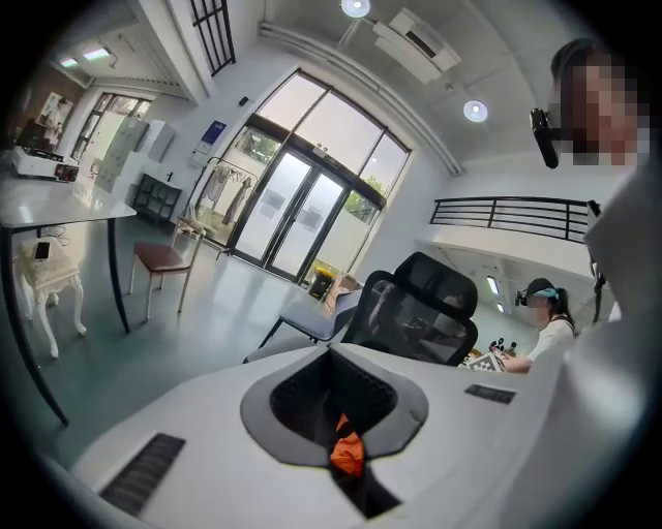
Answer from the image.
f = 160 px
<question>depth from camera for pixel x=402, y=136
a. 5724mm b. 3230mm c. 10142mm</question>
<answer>b.</answer>
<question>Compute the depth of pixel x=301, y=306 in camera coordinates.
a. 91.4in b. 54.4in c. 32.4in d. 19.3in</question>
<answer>b.</answer>
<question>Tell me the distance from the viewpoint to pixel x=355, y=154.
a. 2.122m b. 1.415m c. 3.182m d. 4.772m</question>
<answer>c.</answer>
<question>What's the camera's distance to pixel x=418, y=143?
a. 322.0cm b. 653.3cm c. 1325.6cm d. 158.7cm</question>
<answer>a.</answer>
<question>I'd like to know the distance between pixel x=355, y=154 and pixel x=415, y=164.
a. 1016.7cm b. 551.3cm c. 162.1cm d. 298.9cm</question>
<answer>c.</answer>
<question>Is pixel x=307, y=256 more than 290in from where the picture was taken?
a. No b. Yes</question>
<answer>a.</answer>
